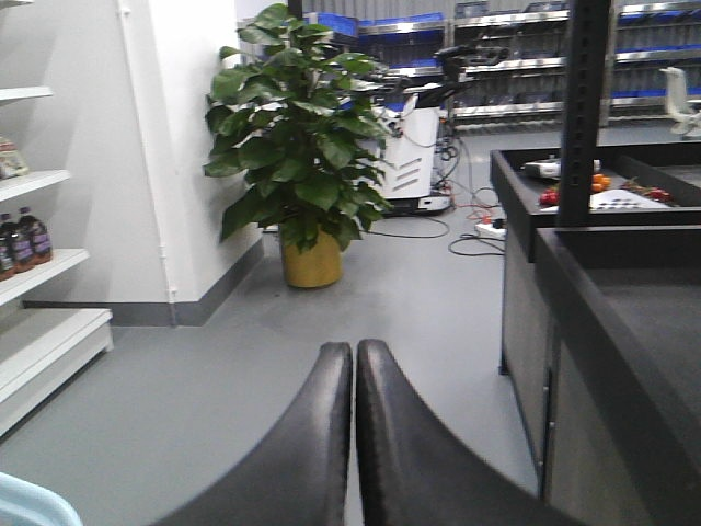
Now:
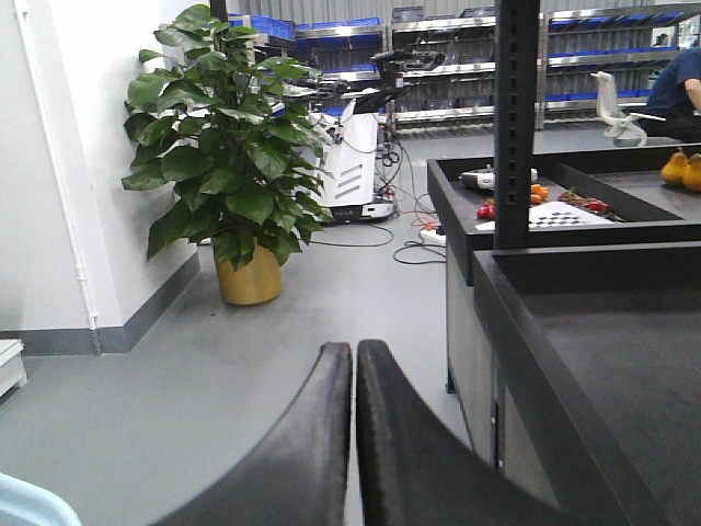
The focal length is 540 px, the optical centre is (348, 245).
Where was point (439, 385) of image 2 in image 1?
[492, 367]
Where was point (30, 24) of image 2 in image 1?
[130, 23]
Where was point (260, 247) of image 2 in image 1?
[323, 233]
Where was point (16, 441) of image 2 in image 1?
[108, 396]
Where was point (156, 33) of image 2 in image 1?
[238, 31]
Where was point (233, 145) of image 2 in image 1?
[303, 136]
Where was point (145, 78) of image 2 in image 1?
[227, 73]
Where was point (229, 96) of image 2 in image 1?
[300, 91]
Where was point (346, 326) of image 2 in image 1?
[402, 310]
